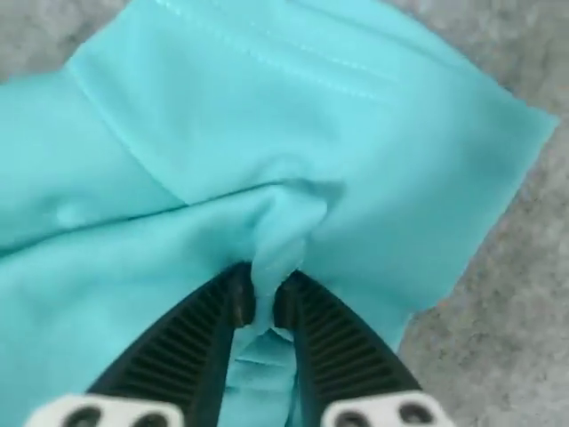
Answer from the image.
what is distance of the teal shirt located at column 293, row 132 to the camera
(in inches) Roughly is fine.
Close to 5 inches.
What's the 3D distance point column 225, row 173 to the teal shirt located at column 293, row 132 (inches)? Roughly is fine.
Somewhere around 1 inch.
how about point column 405, row 108, is it farther than 6 inches from the camera
Reply YES or NO.
NO
Tell me the distance from the camera to point column 212, row 293. (in inches) Roughly is fine.
About 4 inches.
Find the distance between point column 316, row 127 and the camera. (in inches) Roughly is fine.
About 5 inches from the camera.
Report the depth value at point column 225, row 173. (in inches) Roughly is fine.
Its depth is about 5 inches.
